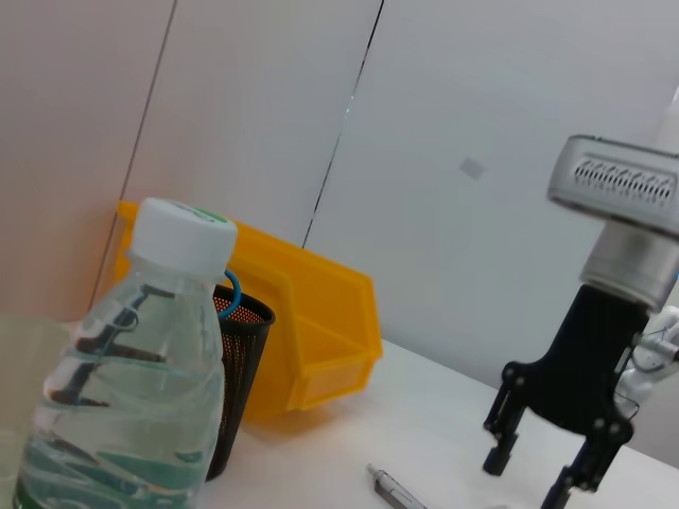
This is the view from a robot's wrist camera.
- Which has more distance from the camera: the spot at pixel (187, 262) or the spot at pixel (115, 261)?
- the spot at pixel (115, 261)
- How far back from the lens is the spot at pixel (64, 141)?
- ~52.1cm
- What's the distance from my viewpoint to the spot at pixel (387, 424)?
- ~58.6cm
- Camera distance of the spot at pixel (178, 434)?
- ~20.6cm
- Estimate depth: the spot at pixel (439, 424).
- ~62.8cm
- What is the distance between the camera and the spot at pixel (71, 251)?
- ~56.8cm
